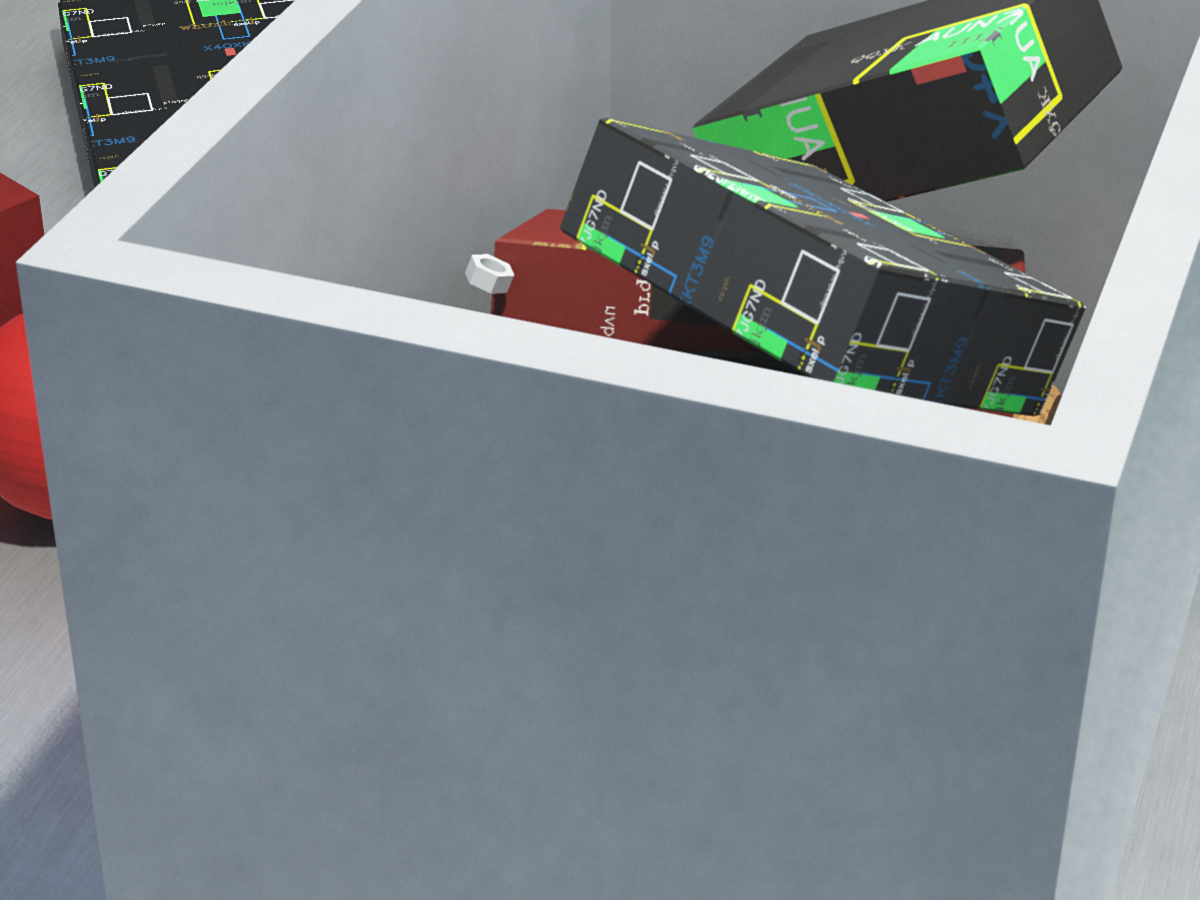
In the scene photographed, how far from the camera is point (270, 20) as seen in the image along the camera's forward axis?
101.0 cm

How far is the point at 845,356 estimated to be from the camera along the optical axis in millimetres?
498

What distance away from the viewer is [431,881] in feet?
1.70

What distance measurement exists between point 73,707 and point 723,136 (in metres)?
0.24

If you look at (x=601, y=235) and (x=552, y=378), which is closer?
(x=552, y=378)

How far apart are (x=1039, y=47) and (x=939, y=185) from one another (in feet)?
0.13

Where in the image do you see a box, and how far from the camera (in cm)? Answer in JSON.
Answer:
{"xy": [925, 93], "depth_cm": 60.3}

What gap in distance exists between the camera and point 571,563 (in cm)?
46.0

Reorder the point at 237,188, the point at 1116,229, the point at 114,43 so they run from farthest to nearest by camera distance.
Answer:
1. the point at 114,43
2. the point at 1116,229
3. the point at 237,188

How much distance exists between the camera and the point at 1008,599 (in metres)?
0.43

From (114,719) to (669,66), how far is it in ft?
0.94

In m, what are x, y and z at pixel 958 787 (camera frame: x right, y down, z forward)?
(0.064, 0.060, 0.457)

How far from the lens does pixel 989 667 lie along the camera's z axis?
440 millimetres

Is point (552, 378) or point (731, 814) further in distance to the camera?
point (731, 814)

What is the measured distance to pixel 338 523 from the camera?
47.4cm

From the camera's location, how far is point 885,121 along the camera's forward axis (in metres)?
0.61

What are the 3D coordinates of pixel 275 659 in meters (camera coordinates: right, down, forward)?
(-0.063, 0.041, 0.499)

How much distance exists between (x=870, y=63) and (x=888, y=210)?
0.214ft
